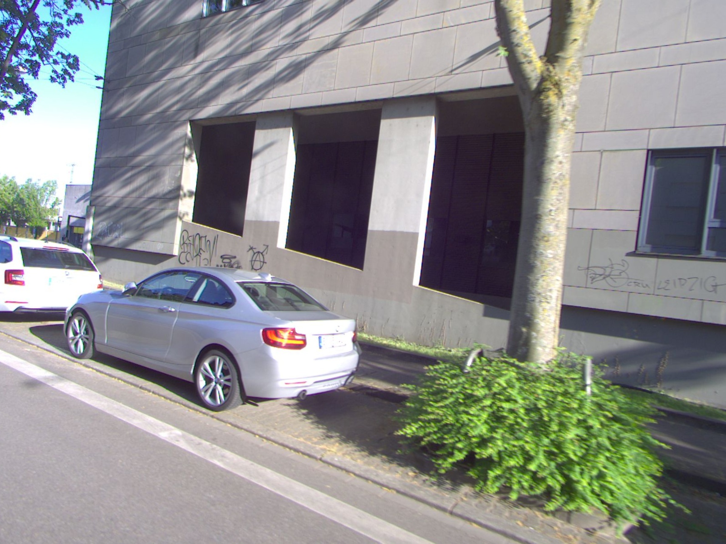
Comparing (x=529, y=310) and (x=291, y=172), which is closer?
(x=529, y=310)

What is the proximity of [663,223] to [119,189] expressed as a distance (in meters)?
15.2

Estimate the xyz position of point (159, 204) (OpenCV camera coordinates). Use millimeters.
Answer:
(-6288, -2013, 13803)

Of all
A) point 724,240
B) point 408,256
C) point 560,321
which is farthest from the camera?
point 408,256

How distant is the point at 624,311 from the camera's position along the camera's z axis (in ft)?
24.2

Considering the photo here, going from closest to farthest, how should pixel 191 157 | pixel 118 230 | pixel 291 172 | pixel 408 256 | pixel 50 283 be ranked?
pixel 50 283
pixel 408 256
pixel 291 172
pixel 191 157
pixel 118 230

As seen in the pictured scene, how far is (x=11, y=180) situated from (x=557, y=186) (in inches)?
2948

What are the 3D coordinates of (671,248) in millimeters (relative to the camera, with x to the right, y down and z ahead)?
(4930, -360, 7219)

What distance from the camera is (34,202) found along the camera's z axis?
54.5 meters

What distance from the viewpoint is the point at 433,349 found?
9138 mm

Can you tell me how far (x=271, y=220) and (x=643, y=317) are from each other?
8.43 metres

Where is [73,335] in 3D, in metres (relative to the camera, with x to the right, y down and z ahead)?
(-3.98, 0.84, 6.10)

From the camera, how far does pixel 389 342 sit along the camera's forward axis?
30.9 feet

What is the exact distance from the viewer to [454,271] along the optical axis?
16.0 m

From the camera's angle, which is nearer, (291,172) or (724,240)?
(724,240)

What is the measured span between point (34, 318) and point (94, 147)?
9.36 m

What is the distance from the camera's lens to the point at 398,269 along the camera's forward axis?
31.8 feet

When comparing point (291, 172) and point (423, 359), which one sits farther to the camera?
point (291, 172)

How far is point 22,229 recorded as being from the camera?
5999 cm

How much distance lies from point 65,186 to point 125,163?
38.1 m

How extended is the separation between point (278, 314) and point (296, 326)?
31 cm

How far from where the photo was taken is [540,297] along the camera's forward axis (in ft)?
13.3

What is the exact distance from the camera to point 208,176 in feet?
64.0
